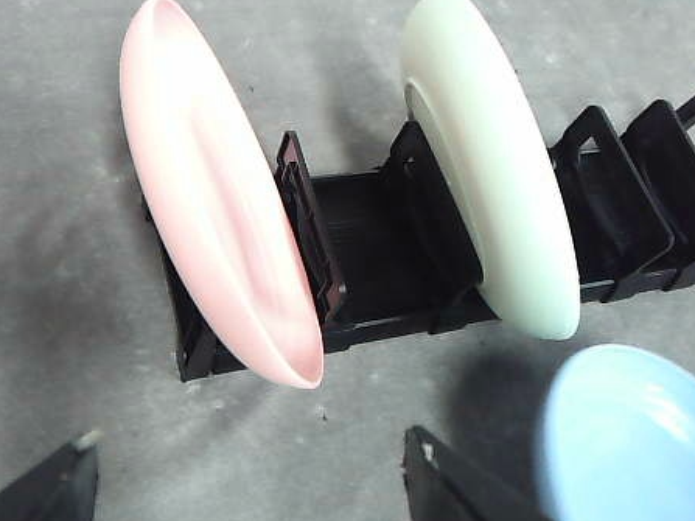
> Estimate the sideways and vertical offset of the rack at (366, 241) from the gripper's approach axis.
right 7.3 cm, then down 6.5 cm
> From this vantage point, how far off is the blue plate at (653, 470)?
41.5 cm
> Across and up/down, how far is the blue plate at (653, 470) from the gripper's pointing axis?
right 23.3 cm, then down 17.7 cm
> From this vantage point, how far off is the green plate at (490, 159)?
30.6 cm
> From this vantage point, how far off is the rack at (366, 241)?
45.9 cm
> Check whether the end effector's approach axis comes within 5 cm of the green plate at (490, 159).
no
